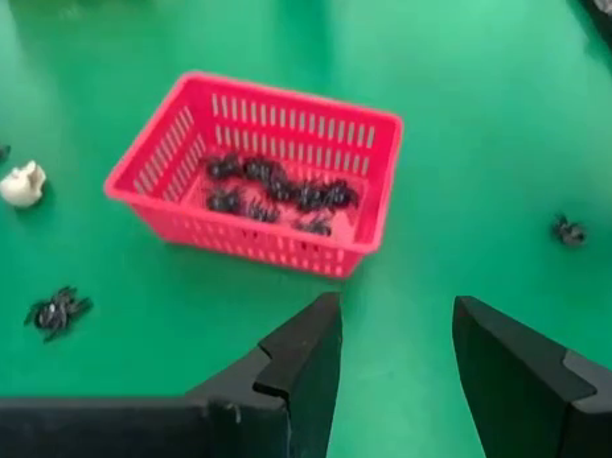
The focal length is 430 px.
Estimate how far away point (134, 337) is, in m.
0.244
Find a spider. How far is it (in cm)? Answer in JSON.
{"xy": [53, 314], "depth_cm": 24.3}
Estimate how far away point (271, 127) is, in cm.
30.9
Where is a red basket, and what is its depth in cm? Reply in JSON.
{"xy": [332, 139], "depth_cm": 30.8}
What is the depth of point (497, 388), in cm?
7.8
